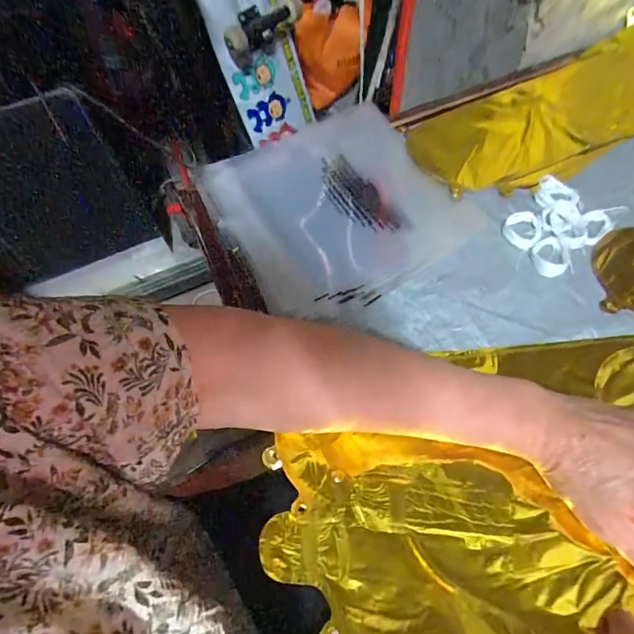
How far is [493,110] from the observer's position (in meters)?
0.517

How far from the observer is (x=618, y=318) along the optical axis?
0.366m

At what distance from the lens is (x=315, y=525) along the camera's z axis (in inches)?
10.93

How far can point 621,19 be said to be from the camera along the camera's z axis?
569 millimetres

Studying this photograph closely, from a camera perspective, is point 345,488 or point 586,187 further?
point 586,187

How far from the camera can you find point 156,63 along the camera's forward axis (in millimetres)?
736

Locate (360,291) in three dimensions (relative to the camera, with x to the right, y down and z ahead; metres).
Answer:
(0.040, -0.023, 0.384)

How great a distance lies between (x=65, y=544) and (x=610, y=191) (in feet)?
1.810

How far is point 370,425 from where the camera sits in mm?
277

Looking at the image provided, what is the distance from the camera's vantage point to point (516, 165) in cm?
46.4

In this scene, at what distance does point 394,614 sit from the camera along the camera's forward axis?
0.844 ft

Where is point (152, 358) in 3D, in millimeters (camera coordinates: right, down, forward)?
(-88, 22, 219)

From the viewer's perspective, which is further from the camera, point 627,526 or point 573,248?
point 573,248

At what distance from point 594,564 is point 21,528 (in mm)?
337

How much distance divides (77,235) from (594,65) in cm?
67.5

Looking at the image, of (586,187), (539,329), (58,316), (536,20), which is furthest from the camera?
(536,20)

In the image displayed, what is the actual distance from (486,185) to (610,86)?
0.246 meters

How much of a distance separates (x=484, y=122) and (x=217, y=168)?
1.088ft

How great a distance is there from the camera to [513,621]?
0.256m

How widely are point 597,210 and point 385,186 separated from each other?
0.221 meters

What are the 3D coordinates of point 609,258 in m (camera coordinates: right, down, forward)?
(0.286, -0.057, 0.400)

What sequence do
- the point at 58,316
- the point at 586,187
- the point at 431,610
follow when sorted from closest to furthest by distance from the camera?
1. the point at 58,316
2. the point at 431,610
3. the point at 586,187

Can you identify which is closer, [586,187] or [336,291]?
[336,291]
